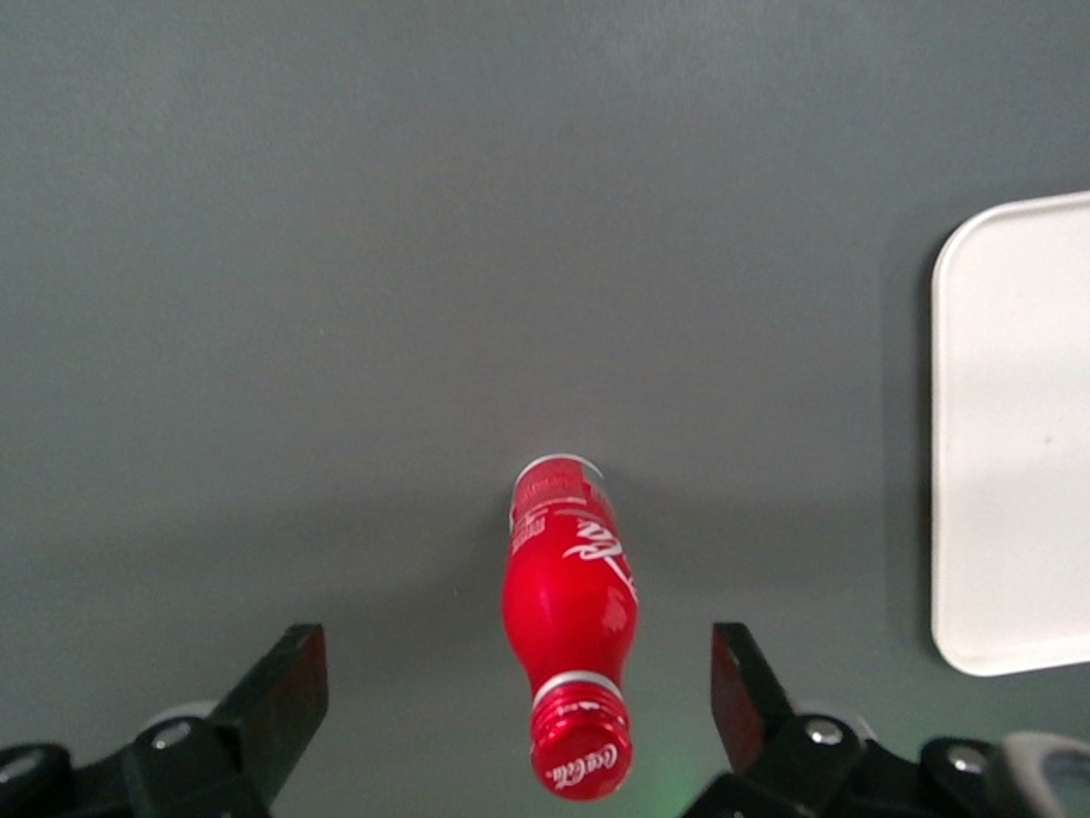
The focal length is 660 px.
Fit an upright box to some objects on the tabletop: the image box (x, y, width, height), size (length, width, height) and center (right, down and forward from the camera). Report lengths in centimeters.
red coca-cola bottle: [502, 455, 135, 346]; [4.6, 3.9, 18.1]; [0.8, 6.0, 25.9] cm

